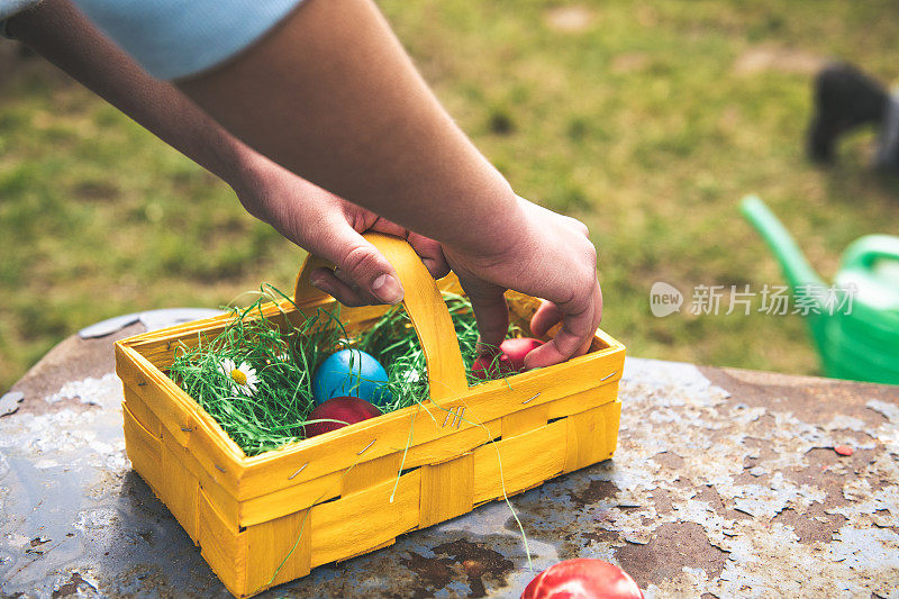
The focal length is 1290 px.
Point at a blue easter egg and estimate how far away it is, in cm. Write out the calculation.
Position in the image: (351, 378)
Edge pixels: (312, 377), (387, 380)
Apparent size = √((387 − 312)² + (380 − 377)²) = 75 px
Physical size ≈ 4.6 cm
Depth = focal length × physical size ÷ apparent size = 1290 × 4.6 ÷ 75 = 79.1 cm
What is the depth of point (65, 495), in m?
0.783
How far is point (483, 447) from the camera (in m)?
0.764
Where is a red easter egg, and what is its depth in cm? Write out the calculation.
Position in the image: (338, 413)
Edge pixels: (303, 427), (374, 406)
Apparent size = √((374 − 303)² + (427 − 406)²) = 74 px
Physical size ≈ 4.3 cm
Depth = focal length × physical size ÷ apparent size = 1290 × 4.3 ÷ 74 = 75.0 cm
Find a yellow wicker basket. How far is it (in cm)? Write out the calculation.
Position in the image: (363, 455)
Edge pixels: (143, 478), (615, 401)
Apparent size = √((615 − 143)² + (478 − 401)²) = 478 px
Physical size ≈ 27.2 cm
Depth = focal length × physical size ÷ apparent size = 1290 × 27.2 ÷ 478 = 73.4 cm
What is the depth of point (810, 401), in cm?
90.8
